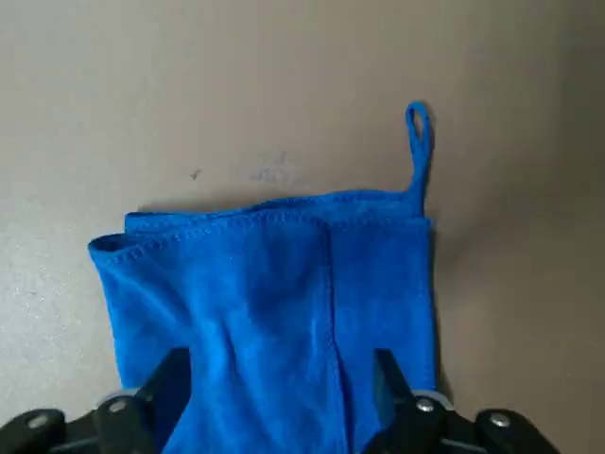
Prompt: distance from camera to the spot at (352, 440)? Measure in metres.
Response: 0.203 m.

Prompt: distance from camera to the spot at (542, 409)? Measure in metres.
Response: 0.215 m.

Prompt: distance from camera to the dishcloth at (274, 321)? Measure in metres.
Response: 0.188 m.

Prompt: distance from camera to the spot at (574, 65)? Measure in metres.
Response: 0.187 m.

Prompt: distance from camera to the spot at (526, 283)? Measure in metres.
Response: 0.204 m.

